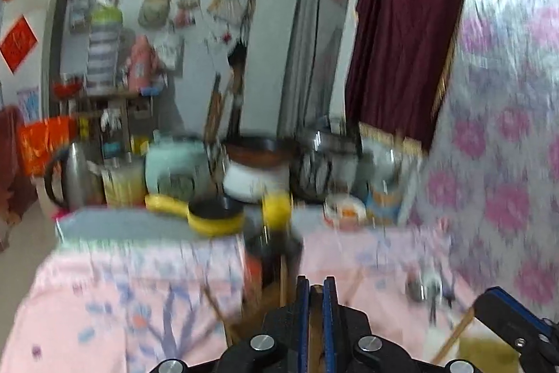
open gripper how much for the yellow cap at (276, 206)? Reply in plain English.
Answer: The width across the yellow cap at (276, 206) works out to 3.4 cm.
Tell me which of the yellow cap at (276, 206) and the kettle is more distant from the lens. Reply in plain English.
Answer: Ranking the yellow cap at (276, 206) and the kettle by depth, the farther comes out as the kettle.
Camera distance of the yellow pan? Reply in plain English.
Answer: The yellow pan appears at a camera distance of 72.1 cm.
